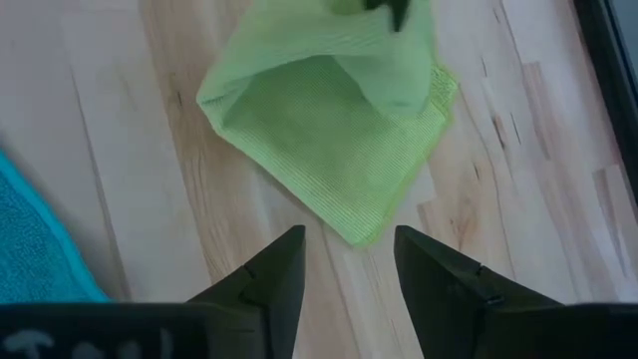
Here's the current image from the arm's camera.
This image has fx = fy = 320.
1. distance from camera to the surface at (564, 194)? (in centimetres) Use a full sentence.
From the viewpoint of this photo, the surface at (564, 194) is 29.2 centimetres away.
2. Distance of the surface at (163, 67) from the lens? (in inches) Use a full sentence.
The surface at (163, 67) appears at a camera distance of 8.0 inches.
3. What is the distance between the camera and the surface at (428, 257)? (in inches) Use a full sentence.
From where the picture was taken, the surface at (428, 257) is about 3.1 inches away.
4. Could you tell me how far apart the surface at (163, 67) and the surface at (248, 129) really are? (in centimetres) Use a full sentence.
Measured in 3D, the distance from the surface at (163, 67) to the surface at (248, 129) is 6.5 centimetres.
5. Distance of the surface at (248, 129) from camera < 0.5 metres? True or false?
True
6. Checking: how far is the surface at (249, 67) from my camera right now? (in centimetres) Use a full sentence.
In this image, the depth of the surface at (249, 67) is roughly 15.8 centimetres.
